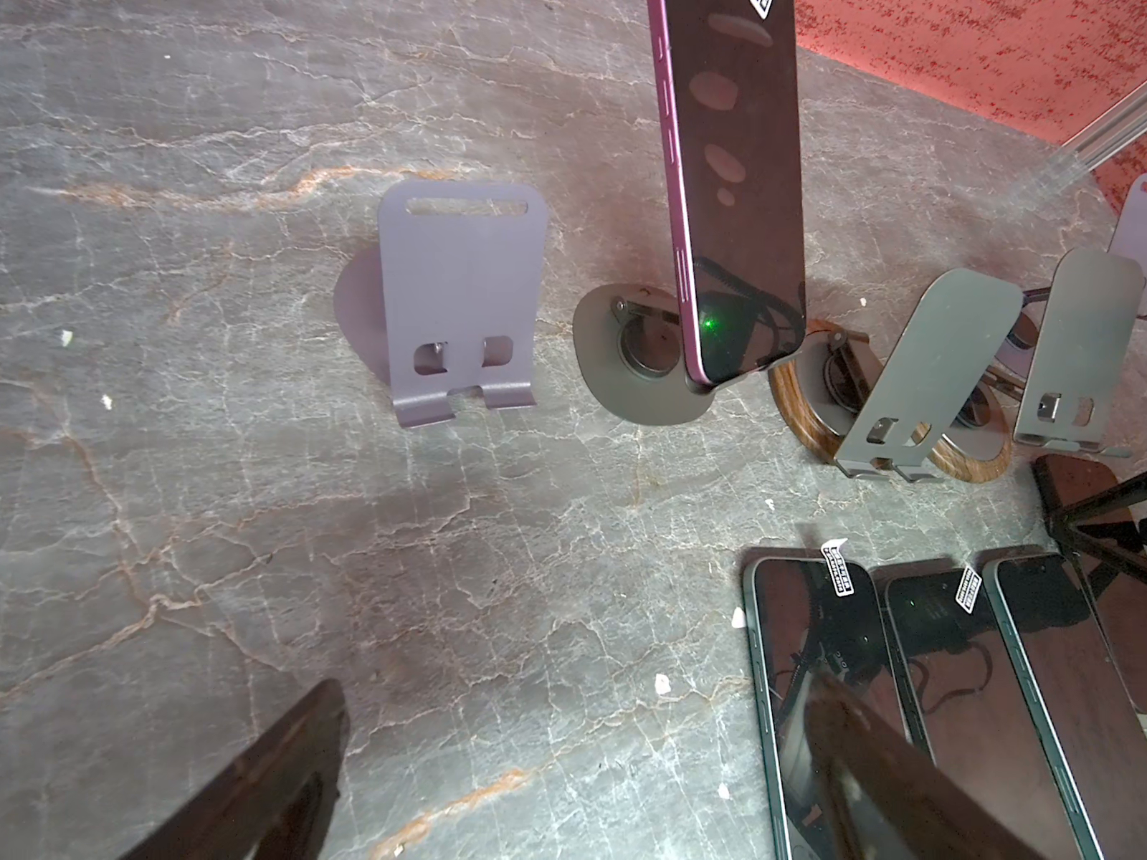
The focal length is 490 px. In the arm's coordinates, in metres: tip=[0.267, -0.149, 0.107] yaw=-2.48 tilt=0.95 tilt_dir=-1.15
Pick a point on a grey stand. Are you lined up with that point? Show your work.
Grey stand: at (626, 335)
Spot straight below the gripper: (487, 692)
Gap right in the image ~ 0.060 m
Gap up in the image ~ 0.156 m
Image right, in the arm's axes = (cos(yaw), sin(yaw)) = (cos(-2.48), sin(-2.48)) = (-0.789, -0.614)
Image up, in the arm's axes = (-sin(yaw), cos(yaw)) = (0.614, -0.789)
Move = gap right * image right + gap up * image up = 0.060 * (-0.789, -0.614) + 0.156 * (0.614, -0.789) = (0.048, -0.160) m
New position = tip + move = (0.267, -0.149) + (0.048, -0.160) = (0.315, -0.309) m
Length of the move = sqrt(0.048**2 + (-0.160)**2) = 0.167 m
Lined up (within 0.02 m)? 0.167 >= 0.02, so no
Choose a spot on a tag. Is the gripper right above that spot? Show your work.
Tag: at (841, 580)
Spot straight below the gripper: (487, 692)
Gap right in the image ~ 0.166 m
Gap up in the image ~ 0.043 m
Image right, in the arm's axes = (cos(yaw), sin(yaw)) = (cos(-2.48), sin(-2.48)) = (-0.789, -0.614)
Image up, in the arm's axes = (-sin(yaw), cos(yaw)) = (0.614, -0.789)
Move = gap right * image right + gap up * image up = 0.166 * (-0.789, -0.614) + 0.043 * (0.614, -0.789) = (-0.105, -0.136) m
New position = tip + move = (0.267, -0.149) + (-0.105, -0.136) = (0.162, -0.285) m
Length of the move = sqrt((-0.105)**2 + (-0.136)**2) = 0.172 m
Lined up (within 0.02 m)? 0.172 >= 0.02, so no
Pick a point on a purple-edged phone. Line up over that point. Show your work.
Purple-edged phone: at (722, 43)
Spot straight below the gripper: (487, 692)
Gap right in the image ~ 0.050 m
Gap up in the image ~ 0.194 m
Image right, in the arm's axes = (cos(yaw), sin(yaw)) = (cos(-2.48), sin(-2.48)) = (-0.789, -0.614)
Image up, in the arm's axes = (-sin(yaw), cos(yaw)) = (0.614, -0.789)
Move = gap right * image right + gap up * image up = 0.050 * (-0.789, -0.614) + 0.194 * (0.614, -0.789) = (0.080, -0.184) m
New position = tip + move = (0.267, -0.149) + (0.080, -0.184) = (0.347, -0.333) m
Length of the move = sqrt(0.080**2 + (-0.184)**2) = 0.201 m
Already lined up (within 0.02 m)? 0.201 >= 0.02, so no
